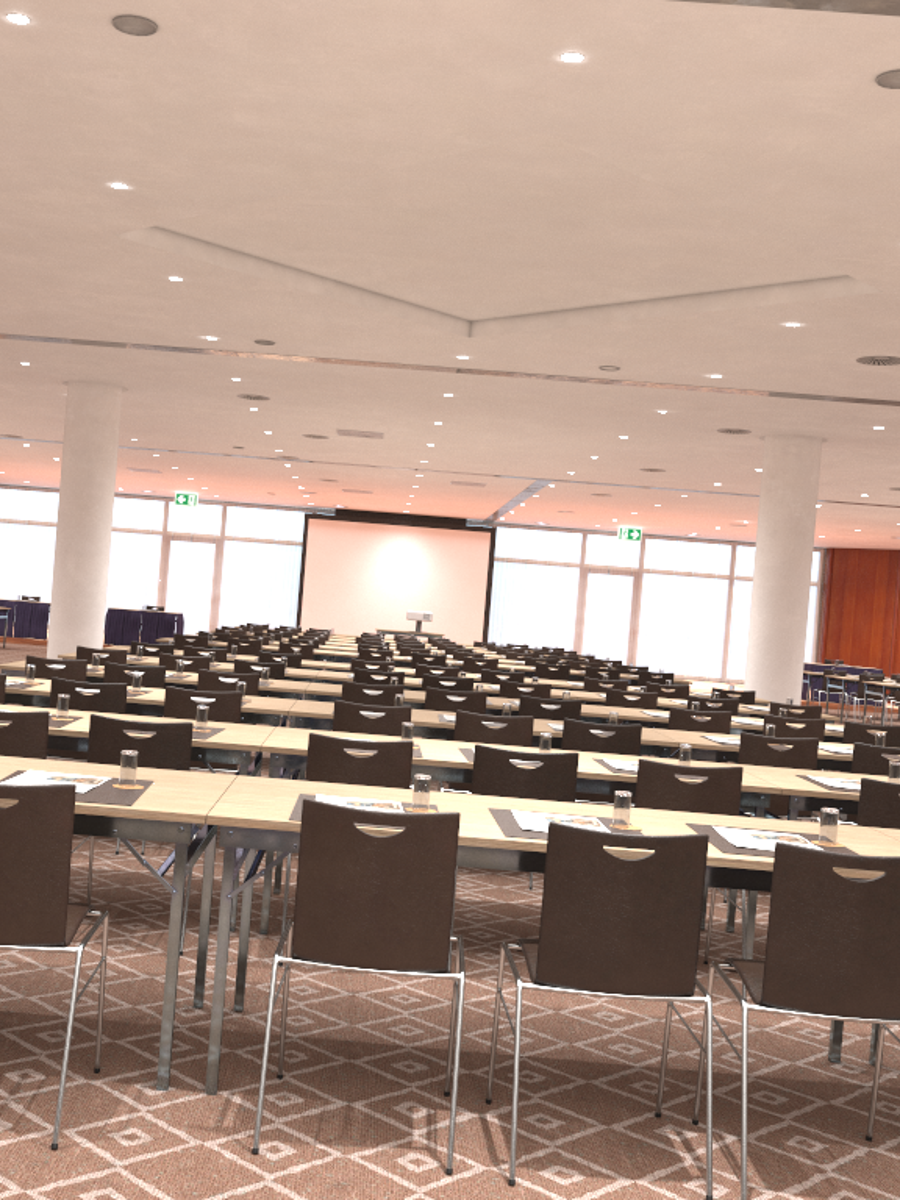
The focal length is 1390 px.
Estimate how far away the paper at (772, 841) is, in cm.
441.6
